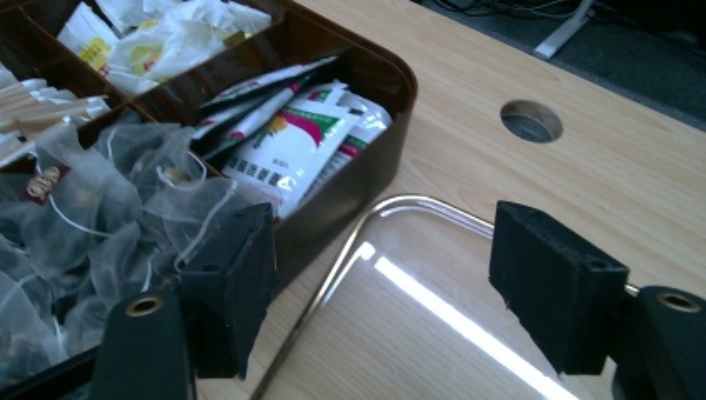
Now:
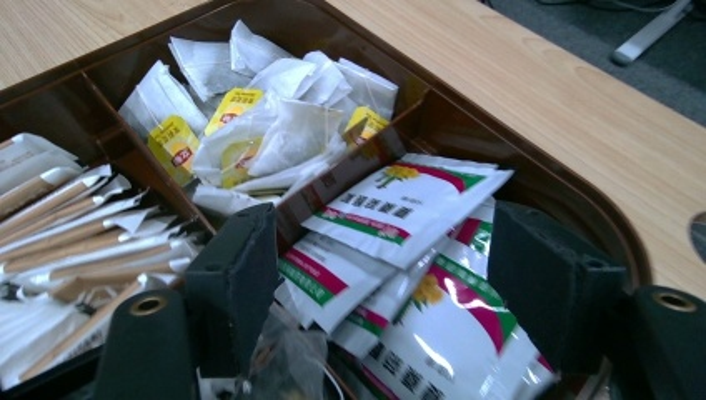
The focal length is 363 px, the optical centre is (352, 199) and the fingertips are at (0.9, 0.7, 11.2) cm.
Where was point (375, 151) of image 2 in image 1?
[252, 56]
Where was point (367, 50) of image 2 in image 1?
out of view
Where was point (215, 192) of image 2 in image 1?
[125, 74]
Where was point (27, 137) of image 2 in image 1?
out of view
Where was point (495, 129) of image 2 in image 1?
[338, 31]
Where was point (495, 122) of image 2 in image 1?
[337, 27]
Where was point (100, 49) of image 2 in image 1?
out of view
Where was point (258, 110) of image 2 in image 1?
[159, 26]
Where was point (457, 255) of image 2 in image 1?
[301, 105]
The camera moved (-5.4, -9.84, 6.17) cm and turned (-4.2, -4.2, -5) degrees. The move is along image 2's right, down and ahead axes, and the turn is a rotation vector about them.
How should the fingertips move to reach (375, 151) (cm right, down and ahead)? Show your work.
In image 1: (252, 56)
Lens distortion: small
Without the rotation = (252, 56) rotated by (4.2, 4.2, 5) degrees = (291, 20)
Shift in y = 20 - 151 = -131 px
Pixels from centre = 20 - 199 = -179 px
Depth = (focal length × move down - pixels from centre × move ahead) / shift = (363 × (-9.84) - (-179) × 6.17) / (-131) = (-3571.92 - (-1104.43)) / (-131) = -2467.49 / (-131) = 18.8 cm
Right of the camera = (x - centre x) × depth / focal length = (375 - 352) × 18.8 / 363 = 1.2 cm
Down from the camera = (y - centre y) × depth / focal length = (151 - 199) × 18.8 / 363 = -2.5 cm
From the fingertips = (right, down, depth) - fingertips = (1.2, -2.5, 18.8) - (0.9, 0.7, 11.2) = (0.3, -3.2, 7.6) cm
Between the fingers? no
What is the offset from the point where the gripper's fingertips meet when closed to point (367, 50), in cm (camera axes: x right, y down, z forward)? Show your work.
In image 1: out of view, so can't triangulate
Depth by eye ≈ 20.2 cm
Right of the camera = (x - centre x) × depth / focal length = (367 - 352) × 20.2 / 363 = 0.8 cm
Down from the camera = (y - centre y) × depth / focal length = (50 - 199) × 20.2 / 363 = -8.3 cm
From the fingertips = (right, down, depth) - fingertips = (0.8, -8.3, 20.2) - (0.9, 0.7, 11.2) = (-0.1, -9.0, 9.0) cm
Between the fingers? no
